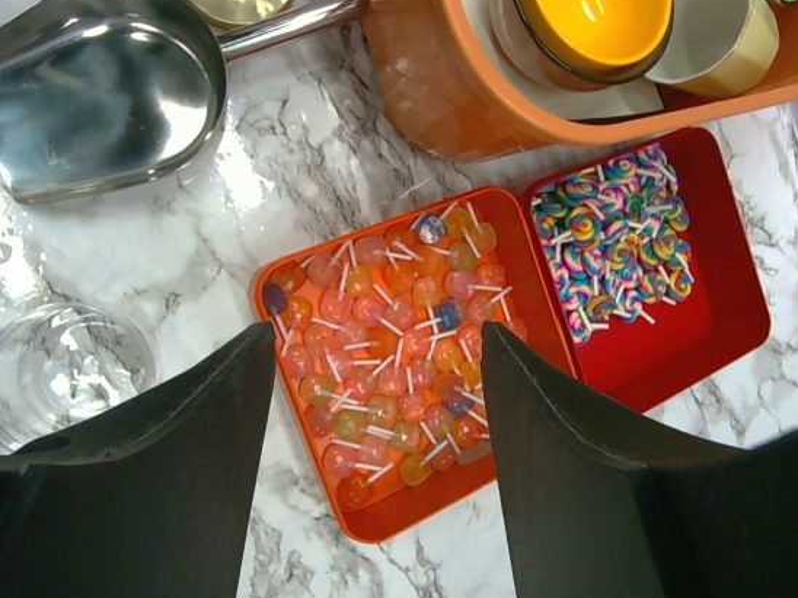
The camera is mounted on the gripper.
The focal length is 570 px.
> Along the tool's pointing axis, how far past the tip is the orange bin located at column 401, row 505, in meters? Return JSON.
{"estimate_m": 0.040}
